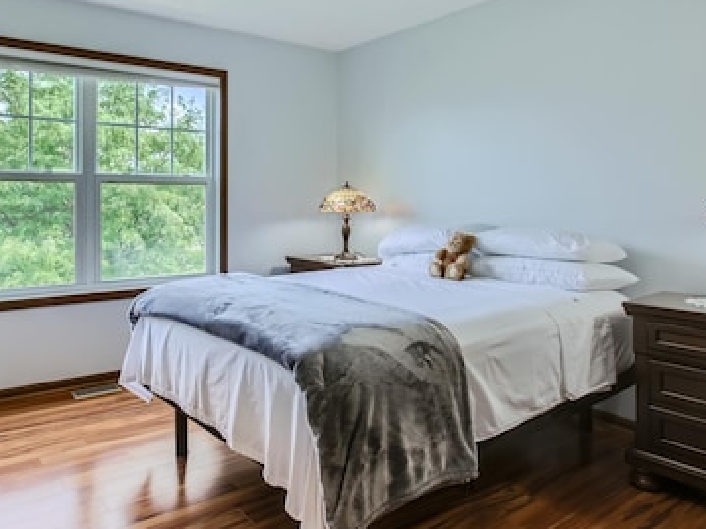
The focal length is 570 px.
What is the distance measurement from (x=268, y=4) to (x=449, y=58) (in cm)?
128

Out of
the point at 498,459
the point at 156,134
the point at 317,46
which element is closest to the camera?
the point at 498,459

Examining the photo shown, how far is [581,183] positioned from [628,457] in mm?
1425

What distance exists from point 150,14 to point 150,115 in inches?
26.1

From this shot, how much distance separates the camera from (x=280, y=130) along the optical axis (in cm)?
437

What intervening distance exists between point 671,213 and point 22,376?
143 inches

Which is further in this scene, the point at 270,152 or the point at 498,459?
the point at 270,152

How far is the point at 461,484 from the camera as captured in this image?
7.30 ft

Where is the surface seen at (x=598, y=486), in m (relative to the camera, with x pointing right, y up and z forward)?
(0.99, -0.90, 2.58)

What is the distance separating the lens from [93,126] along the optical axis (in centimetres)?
345

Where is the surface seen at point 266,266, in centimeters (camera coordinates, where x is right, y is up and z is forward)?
(-68, -1, 440)

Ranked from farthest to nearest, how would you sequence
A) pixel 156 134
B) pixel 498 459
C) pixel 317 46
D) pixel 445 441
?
pixel 317 46 > pixel 156 134 > pixel 498 459 > pixel 445 441

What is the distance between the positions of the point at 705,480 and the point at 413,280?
1411 mm

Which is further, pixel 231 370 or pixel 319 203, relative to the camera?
pixel 319 203

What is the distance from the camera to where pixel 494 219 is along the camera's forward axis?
3.72 meters

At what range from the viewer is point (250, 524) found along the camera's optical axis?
7.04 feet

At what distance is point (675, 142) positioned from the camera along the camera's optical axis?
2907mm

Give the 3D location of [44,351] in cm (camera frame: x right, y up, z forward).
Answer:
(-188, -52, 335)

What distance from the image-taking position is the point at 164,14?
11.7 ft

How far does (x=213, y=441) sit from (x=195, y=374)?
2.49ft

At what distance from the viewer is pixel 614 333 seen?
2.73 m

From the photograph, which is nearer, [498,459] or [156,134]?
[498,459]

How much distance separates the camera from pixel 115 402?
129 inches
